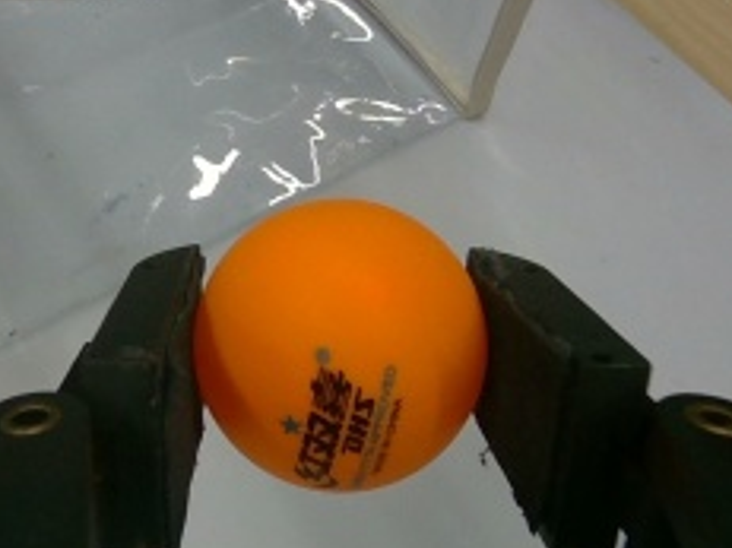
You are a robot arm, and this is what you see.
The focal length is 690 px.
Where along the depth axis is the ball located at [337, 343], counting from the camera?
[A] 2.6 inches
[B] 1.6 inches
[A]
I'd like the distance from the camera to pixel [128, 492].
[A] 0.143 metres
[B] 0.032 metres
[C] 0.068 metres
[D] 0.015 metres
[C]
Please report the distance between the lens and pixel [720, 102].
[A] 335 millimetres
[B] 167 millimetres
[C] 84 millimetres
[A]
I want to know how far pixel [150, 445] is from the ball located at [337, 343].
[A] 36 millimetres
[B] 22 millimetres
[B]
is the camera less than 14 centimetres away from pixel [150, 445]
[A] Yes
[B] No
[A]
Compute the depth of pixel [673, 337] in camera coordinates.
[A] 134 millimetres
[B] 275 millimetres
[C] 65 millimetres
[B]
